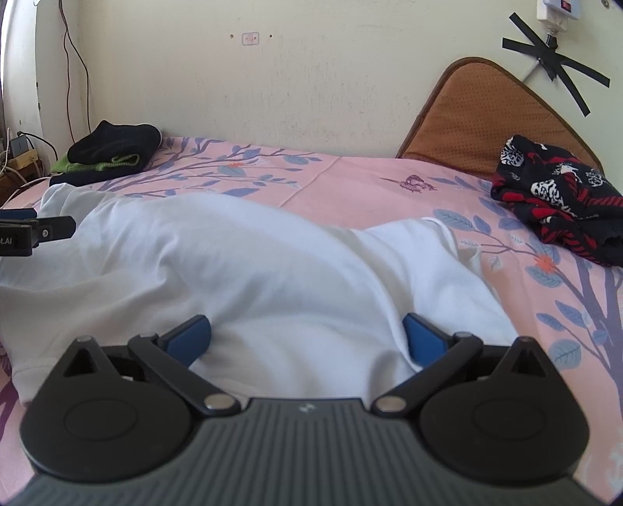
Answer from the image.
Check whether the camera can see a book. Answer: Nope
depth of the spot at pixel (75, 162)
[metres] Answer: Approx. 0.38 meters
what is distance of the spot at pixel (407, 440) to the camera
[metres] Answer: Approx. 0.04 meters
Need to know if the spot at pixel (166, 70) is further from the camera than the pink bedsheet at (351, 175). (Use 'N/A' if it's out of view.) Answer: Yep
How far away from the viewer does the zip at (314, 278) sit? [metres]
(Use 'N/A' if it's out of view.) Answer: N/A
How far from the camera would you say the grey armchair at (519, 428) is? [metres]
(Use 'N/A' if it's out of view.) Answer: N/A
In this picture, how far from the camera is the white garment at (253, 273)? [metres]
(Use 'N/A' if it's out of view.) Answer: Approx. 0.16 meters
